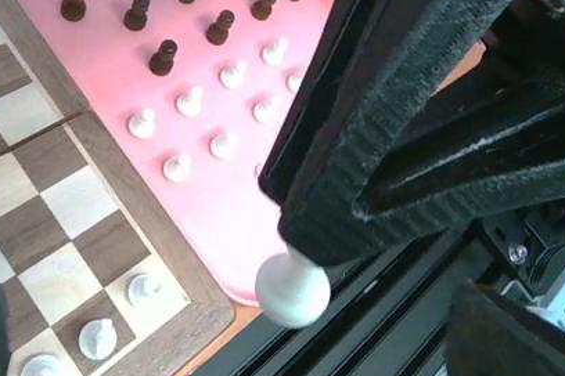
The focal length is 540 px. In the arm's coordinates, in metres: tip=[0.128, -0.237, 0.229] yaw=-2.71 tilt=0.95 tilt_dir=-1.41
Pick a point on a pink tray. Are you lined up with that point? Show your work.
Pink tray: at (219, 208)
Where the gripper would land if lowered vertically: (86, 365)
Gap right in the picture ≈ 0.073 m
Gap up in the picture ≈ 0.092 m
Picture right, in the arm's axes = (cos(yaw), sin(yaw)) = (cos(-2.71), sin(-2.71)) = (-0.908, -0.418)
Picture up, in the arm's axes = (-sin(yaw), cos(yaw)) = (0.418, -0.908)
Move = gap right · picture right + gap up · picture up = 0.073 · (-0.908, -0.418) + 0.092 · (0.418, -0.908) = (-0.028, -0.114) m
Target = tip + move = (0.128, -0.237) + (-0.028, -0.114) = (0.100, -0.351) m
Distance to move = √((-0.028)² + (-0.114)²) = 0.117 m
Lined up (within 0.02 m)? 0.117 ≥ 0.02, so no
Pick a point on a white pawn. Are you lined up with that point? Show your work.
White pawn: at (141, 125)
Where the gripper would land if lowered vertically: (86, 365)
Gap right in the picture ≈ 0.019 m
Gap up in the picture ≈ 0.137 m
Picture right, in the arm's axes = (cos(yaw), sin(yaw)) = (cos(-2.71), sin(-2.71)) = (-0.908, -0.418)
Picture up, in the arm's axes = (-sin(yaw), cos(yaw)) = (0.418, -0.908)
Move = gap right · picture right + gap up · picture up = 0.019 · (-0.908, -0.418) + 0.137 · (0.418, -0.908) = (0.040, -0.132) m
Target = tip + move = (0.128, -0.237) + (0.040, -0.132) = (0.168, -0.369) m
Distance to move = √(0.040² + (-0.132)²) = 0.138 m
Lined up (within 0.02 m)? 0.138 ≥ 0.02, so no
